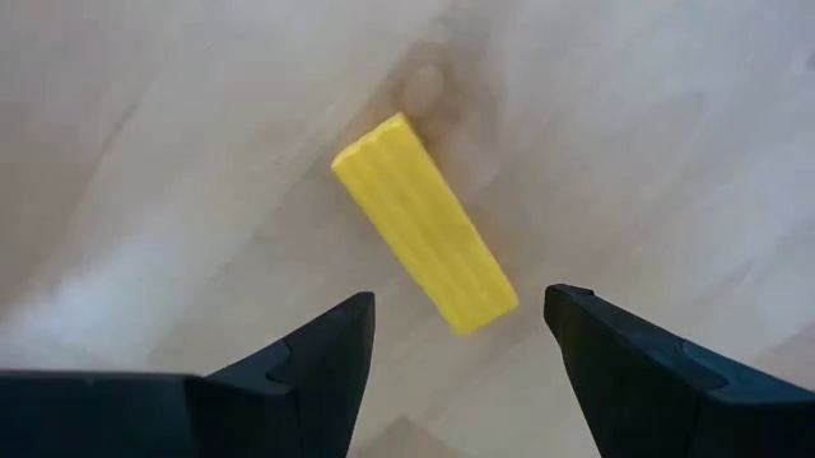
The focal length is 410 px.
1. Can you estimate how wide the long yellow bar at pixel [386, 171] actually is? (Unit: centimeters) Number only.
2.4
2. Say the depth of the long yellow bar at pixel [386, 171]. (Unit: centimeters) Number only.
11.4
